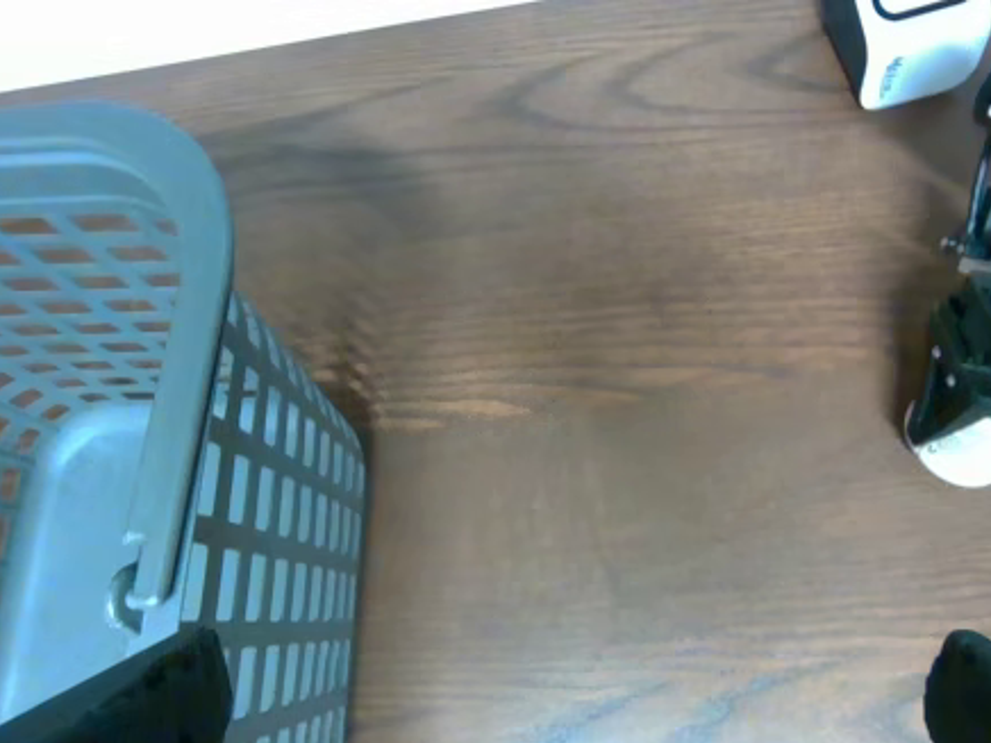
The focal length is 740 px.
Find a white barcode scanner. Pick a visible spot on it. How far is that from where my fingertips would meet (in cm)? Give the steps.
Where the fingertips would meet: at (564, 671), depth ≈ 9.5 cm
White barcode scanner: at (908, 42), depth ≈ 49.4 cm
Forward = object depth - fingertip depth = 49.4 - 9.5 = 39.9 cm
Right of the fingertips ≈ 22.8 cm
Down from the fingertips ≈ -28.2 cm
Total distance = √(forward² + right² + down²) = √(39.9² + 22.8² + (-28.2)²) = 53.9 cm
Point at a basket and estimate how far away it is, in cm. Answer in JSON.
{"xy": [103, 473], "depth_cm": 49.8}
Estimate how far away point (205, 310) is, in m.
0.231
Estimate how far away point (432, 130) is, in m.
0.579
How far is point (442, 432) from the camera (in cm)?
50.8
